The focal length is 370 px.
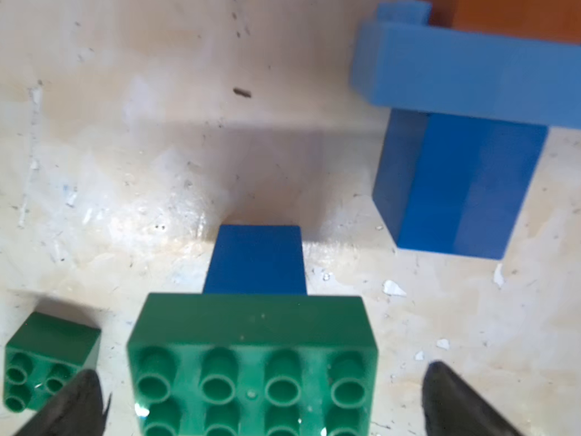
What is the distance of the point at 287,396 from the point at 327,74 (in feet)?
0.297

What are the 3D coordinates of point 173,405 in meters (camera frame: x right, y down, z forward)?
(-0.031, 0.045, 0.101)

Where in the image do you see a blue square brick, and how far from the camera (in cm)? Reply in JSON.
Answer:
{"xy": [254, 256], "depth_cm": 13.1}

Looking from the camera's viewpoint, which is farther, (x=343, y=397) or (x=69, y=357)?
(x=69, y=357)

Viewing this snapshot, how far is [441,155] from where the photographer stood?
0.104 metres

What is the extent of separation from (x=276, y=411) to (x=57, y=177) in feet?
0.363

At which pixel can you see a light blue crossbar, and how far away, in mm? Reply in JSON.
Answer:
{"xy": [496, 89], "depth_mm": 96}

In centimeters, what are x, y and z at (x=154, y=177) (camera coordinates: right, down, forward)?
(-5.2, -1.5, 13.8)

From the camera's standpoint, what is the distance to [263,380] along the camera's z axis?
0.100 m

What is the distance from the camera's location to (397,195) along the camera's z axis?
11.8 cm

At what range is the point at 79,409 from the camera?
0.083 meters

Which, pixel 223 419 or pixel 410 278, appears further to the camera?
pixel 410 278

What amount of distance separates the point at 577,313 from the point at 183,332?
0.161 meters

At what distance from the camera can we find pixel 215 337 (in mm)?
97

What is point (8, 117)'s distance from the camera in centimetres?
12.6

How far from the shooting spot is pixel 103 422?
9.8 centimetres

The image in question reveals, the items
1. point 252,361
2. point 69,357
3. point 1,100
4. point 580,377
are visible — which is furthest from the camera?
point 580,377

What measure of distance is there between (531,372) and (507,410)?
0.022 m

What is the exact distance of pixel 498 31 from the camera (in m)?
0.090
